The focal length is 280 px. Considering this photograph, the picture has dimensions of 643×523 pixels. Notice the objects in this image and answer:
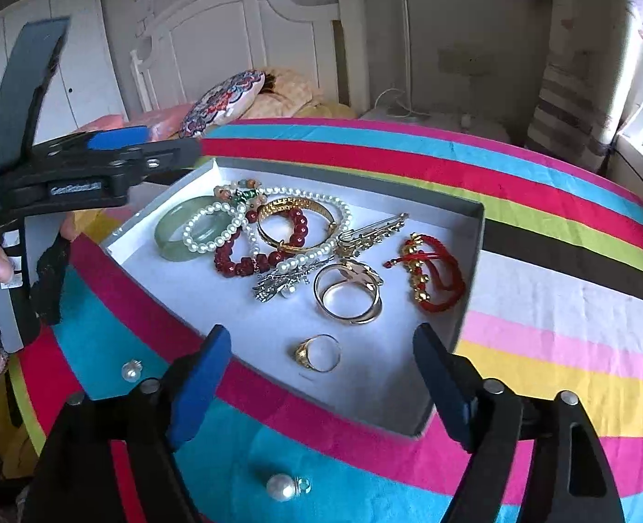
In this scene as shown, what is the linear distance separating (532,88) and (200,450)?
45.88 inches

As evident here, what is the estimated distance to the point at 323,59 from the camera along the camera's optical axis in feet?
2.949

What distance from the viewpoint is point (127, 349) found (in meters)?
0.167

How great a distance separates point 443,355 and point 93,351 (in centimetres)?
24.2

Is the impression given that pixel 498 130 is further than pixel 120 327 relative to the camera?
Yes

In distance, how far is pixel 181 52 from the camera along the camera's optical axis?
108.3cm

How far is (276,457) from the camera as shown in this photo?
11.6 cm

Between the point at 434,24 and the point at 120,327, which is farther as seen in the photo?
the point at 434,24

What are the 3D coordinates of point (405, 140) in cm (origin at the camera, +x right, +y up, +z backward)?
(11.4, 16.4, -35.2)

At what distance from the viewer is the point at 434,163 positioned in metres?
0.299

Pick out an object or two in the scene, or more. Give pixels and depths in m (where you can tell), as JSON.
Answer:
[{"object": "small gold ring", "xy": [319, 353]}, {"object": "red cord bracelet", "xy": [432, 275]}, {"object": "gold bangle", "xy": [293, 210]}, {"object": "open white box", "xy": [367, 395], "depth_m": 0.134}, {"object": "jade bangle", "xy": [169, 233]}]

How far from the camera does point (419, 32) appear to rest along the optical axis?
0.697m

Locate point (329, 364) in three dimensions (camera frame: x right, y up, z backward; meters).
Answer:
(0.004, -0.056, -0.149)

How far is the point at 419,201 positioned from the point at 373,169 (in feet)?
0.342

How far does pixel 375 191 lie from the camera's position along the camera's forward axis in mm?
229

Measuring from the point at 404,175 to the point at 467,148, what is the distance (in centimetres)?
12.9

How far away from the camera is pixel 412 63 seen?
793 mm

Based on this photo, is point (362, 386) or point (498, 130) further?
point (498, 130)
